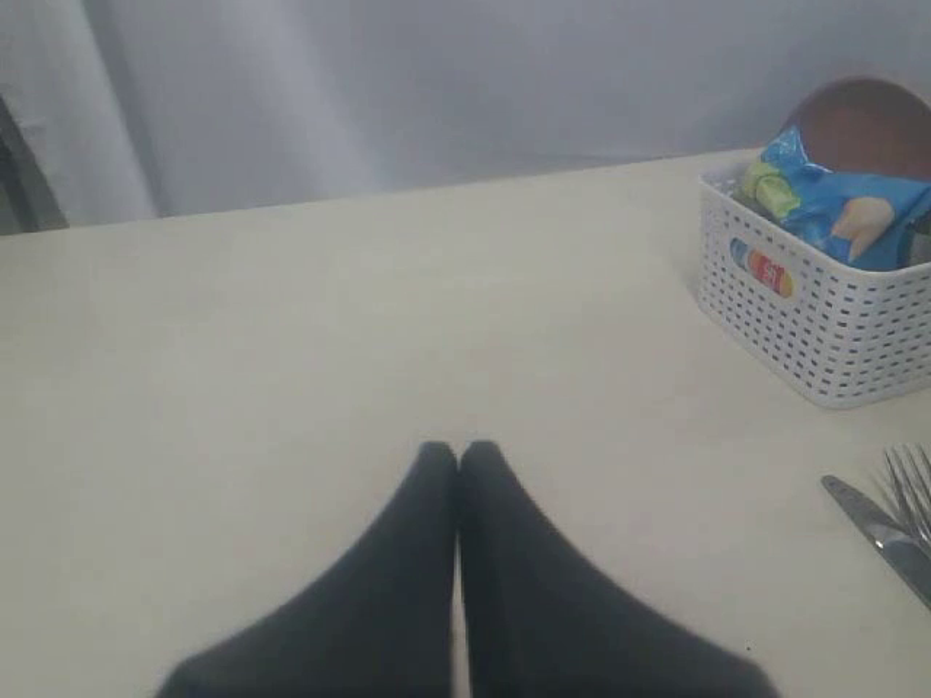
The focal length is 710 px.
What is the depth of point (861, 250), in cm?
36.3
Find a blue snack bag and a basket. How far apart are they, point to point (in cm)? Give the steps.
Blue snack bag: pixel (854, 217), depth ≈ 36.6 cm
Basket: pixel (841, 330), depth ≈ 36.4 cm
Offset across the image ≈ 5.8 cm
Depth offset = 36.6 - 36.4 = 0.2 cm
Distance = sqrt(offset across the image^2 + depth offset^2) = sqrt(5.8^2 + 0.2^2) = 5.8 cm
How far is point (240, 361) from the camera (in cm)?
46.3
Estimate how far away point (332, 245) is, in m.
0.591
